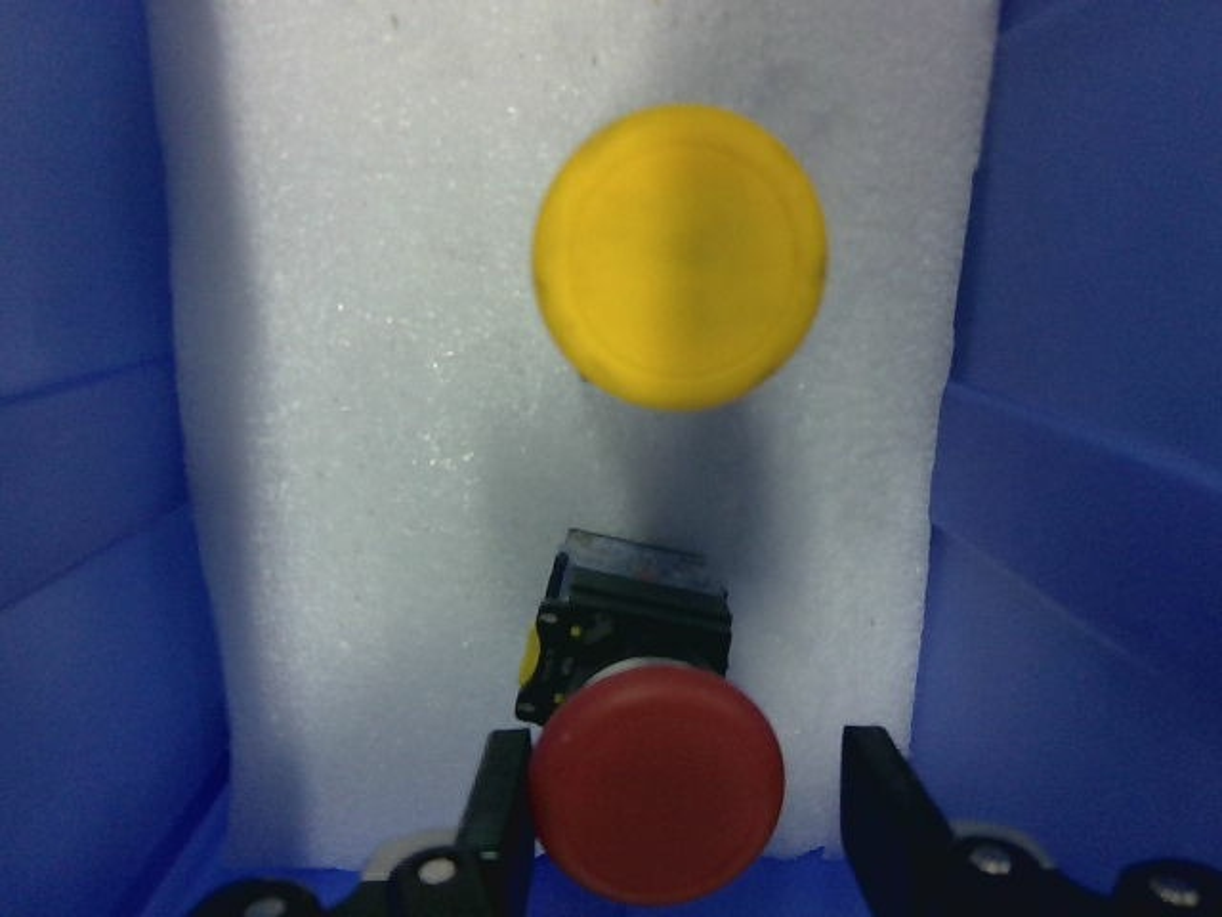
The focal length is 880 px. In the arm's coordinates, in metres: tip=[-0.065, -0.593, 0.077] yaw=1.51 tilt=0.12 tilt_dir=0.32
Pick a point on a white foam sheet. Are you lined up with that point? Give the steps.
White foam sheet: pixel (396, 440)
Going straight down, the gripper lands at: (684, 778)
Error right in the image: about -0.058 m
Error up in the image: about 0.055 m
Image right, in the arm's axes = (cos(yaw), sin(yaw)) = (cos(1.51), sin(1.51)) = (0.061, 0.998)
Image up, in the arm's axes = (-sin(yaw), cos(yaw)) = (-0.998, 0.061)
Move = error right * image right + error up * image up = -0.058 * (0.061, 0.998) + 0.055 * (-0.998, 0.061) = (-0.058, -0.055) m
Target = tip + move = (-0.065, -0.593) + (-0.058, -0.055) = (-0.123, -0.648) m
Length of the move = sqrt((-0.058)^2 + (-0.055)^2) = 0.080 m
Lined up (within 0.02 m)? 0.080 >= 0.02, so no
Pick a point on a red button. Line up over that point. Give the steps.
Red button: pixel (655, 768)
Going straight down, the gripper lands at: (684, 778)
Error right in the image: about -0.008 m
Error up in the image: about 0.018 m
Image right, in the arm's axes = (cos(yaw), sin(yaw)) = (cos(1.51), sin(1.51)) = (0.061, 0.998)
Image up, in the arm's axes = (-sin(yaw), cos(yaw)) = (-0.998, 0.061)
Move = error right * image right + error up * image up = -0.008 * (0.061, 0.998) + 0.018 * (-0.998, 0.061) = (-0.018, -0.007) m
Target = tip + move = (-0.065, -0.593) + (-0.018, -0.007) = (-0.083, -0.600) m
Length of the move = sqrt((-0.018)^2 + (-0.007)^2) = 0.019 m
Lined up already (within 0.02 m)? 0.019 < 0.02, so yes
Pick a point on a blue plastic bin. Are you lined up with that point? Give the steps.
Blue plastic bin: pixel (1072, 686)
Going straight down, the gripper lands at: (684, 778)
Error right in the image: about 0.066 m
Error up in the image: about 0.020 m
Image right, in the arm's axes = (cos(yaw), sin(yaw)) = (cos(1.51), sin(1.51)) = (0.061, 0.998)
Image up, in the arm's axes = (-sin(yaw), cos(yaw)) = (-0.998, 0.061)
Move = error right * image right + error up * image up = 0.066 * (0.061, 0.998) + 0.020 * (-0.998, 0.061) = (-0.016, 0.067) m
Target = tip + move = (-0.065, -0.593) + (-0.016, 0.067) = (-0.081, -0.526) m
Length of the move = sqrt((-0.016)^2 + 0.067^2) = 0.069 m
Lined up (within 0.02 m)? 0.069 >= 0.02, so no
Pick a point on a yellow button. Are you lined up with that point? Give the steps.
Yellow button: pixel (680, 237)
Going straight down, the gripper lands at: (684, 778)
Error right in the image: about -0.005 m
Error up in the image: about 0.095 m
Image right, in the arm's axes = (cos(yaw), sin(yaw)) = (cos(1.51), sin(1.51)) = (0.061, 0.998)
Image up, in the arm's axes = (-sin(yaw), cos(yaw)) = (-0.998, 0.061)
Move = error right * image right + error up * image up = -0.005 * (0.061, 0.998) + 0.095 * (-0.998, 0.061) = (-0.095, 0.001) m
Target = tip + move = (-0.065, -0.593) + (-0.095, 0.001) = (-0.160, -0.592) m
Length of the move = sqrt((-0.095)^2 + 0.001^2) = 0.095 m
Lined up (within 0.02 m)? 0.095 >= 0.02, so no
